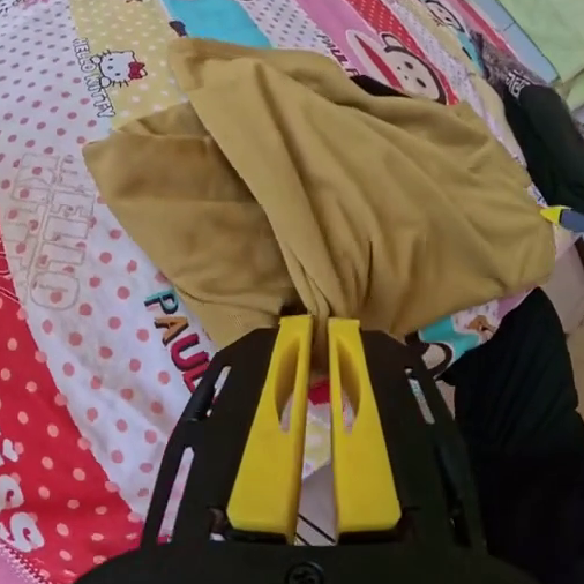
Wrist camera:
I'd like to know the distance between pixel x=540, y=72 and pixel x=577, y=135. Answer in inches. Approximately 54.6 inches.
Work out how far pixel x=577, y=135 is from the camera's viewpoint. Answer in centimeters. 55.0 centimeters or so.
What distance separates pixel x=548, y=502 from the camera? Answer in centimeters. It's about 26.8 centimeters away.
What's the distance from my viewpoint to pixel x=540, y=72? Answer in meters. Approximately 1.302 meters.
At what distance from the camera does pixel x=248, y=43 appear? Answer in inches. The camera is 13.5 inches from pixel x=248, y=43.
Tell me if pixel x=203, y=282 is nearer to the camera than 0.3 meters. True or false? True
